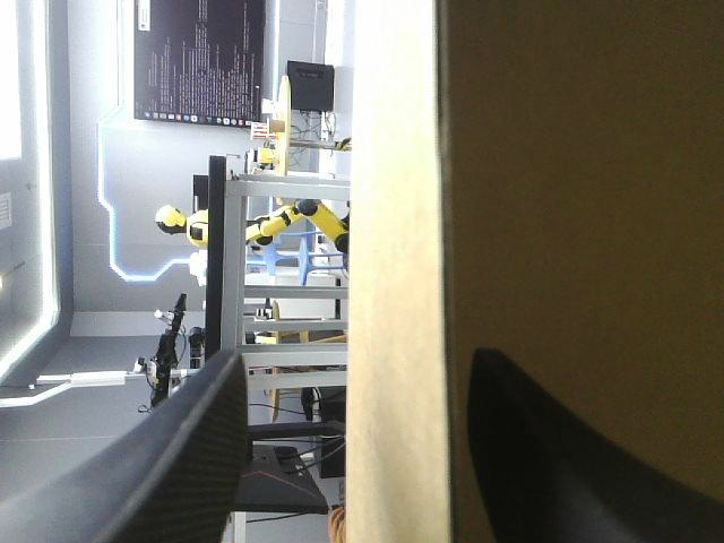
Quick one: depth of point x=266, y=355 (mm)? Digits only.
1411
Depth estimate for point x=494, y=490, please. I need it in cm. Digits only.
10.1
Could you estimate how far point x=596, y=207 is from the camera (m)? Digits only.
0.133
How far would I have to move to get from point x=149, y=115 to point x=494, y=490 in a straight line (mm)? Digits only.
5061
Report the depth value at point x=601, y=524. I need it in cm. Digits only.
6.2
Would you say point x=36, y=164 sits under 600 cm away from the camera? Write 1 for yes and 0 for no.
1
